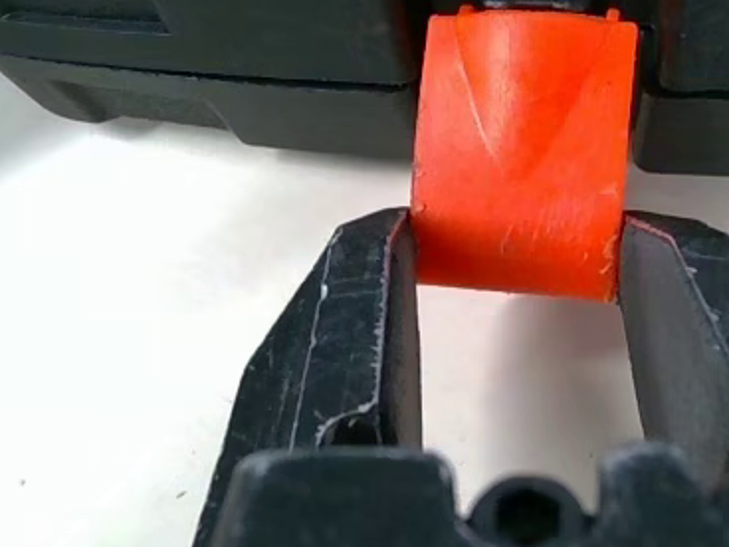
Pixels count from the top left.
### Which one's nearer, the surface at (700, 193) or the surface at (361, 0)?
surface at (361, 0)

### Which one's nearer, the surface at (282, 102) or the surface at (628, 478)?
surface at (628, 478)

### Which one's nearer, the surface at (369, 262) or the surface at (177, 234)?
surface at (369, 262)

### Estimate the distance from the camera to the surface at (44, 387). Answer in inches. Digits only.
6.0

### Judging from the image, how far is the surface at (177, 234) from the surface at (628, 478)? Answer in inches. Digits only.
4.5

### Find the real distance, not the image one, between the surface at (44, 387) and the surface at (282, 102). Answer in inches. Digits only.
2.9

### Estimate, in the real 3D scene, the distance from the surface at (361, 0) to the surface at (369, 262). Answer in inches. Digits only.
1.3

